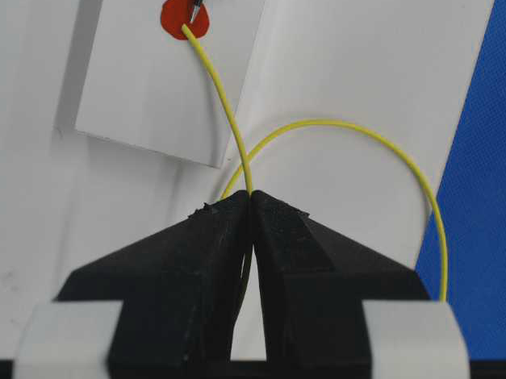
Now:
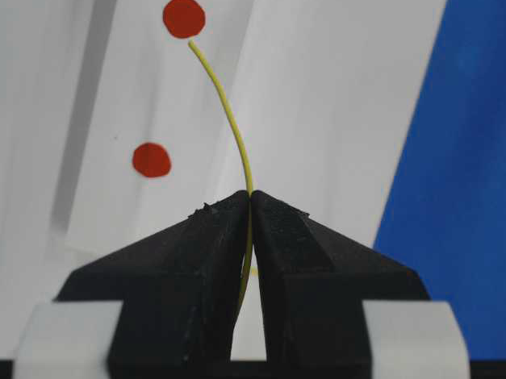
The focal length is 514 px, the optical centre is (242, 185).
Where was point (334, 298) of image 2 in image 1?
on the gripper
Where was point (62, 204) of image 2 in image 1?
[72, 89]
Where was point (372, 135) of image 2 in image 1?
[447, 7]
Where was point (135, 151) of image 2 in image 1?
[164, 4]
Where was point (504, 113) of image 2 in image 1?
out of view
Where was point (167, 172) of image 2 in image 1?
[203, 33]
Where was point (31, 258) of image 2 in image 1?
[31, 157]
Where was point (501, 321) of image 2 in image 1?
out of view
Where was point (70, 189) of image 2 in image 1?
[82, 71]
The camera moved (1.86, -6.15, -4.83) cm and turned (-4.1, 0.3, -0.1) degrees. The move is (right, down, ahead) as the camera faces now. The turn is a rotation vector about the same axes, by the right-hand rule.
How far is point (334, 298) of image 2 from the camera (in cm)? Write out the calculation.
In image 1: it moves with the camera, so can't triangulate
Depth by eye: about 7.2 cm
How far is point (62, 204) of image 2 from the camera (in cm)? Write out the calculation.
In image 1: (72, 89)
Lens distortion: small
Corrected for the turn = (72, 89) rotated by (4.1, -0.3, 0.1) degrees = (66, 50)
Shift in y = 50 - 204 = -154 px
Pixels from centre = 50 - 185 = -135 px
Depth = (focal length * move down - pixels from centre * move ahead) / shift = (514 * (-6.15) - (-135) * (-4.83)) / (-154) = (-3161.1 - 652.05) / (-154) = -3813.15 / (-154) = 24.8 cm
